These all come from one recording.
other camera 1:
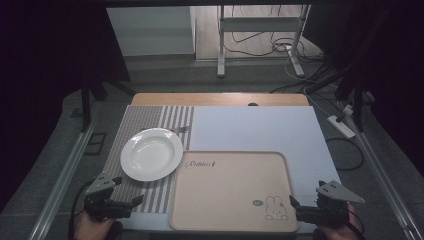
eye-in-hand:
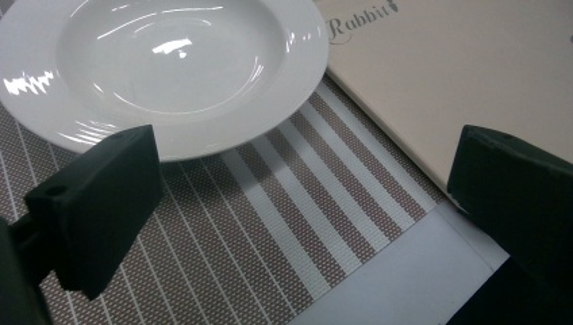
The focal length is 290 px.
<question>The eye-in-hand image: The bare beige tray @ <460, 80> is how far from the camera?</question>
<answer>Close to 24.8 centimetres.</answer>
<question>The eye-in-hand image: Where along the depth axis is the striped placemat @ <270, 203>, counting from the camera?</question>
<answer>I'd say 17.8 centimetres.</answer>
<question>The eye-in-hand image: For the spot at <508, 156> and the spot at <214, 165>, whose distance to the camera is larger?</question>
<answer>I'd go with the spot at <214, 165>.</answer>
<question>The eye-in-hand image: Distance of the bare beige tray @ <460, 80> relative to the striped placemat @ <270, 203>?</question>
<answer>My estimate is 19.7 centimetres.</answer>
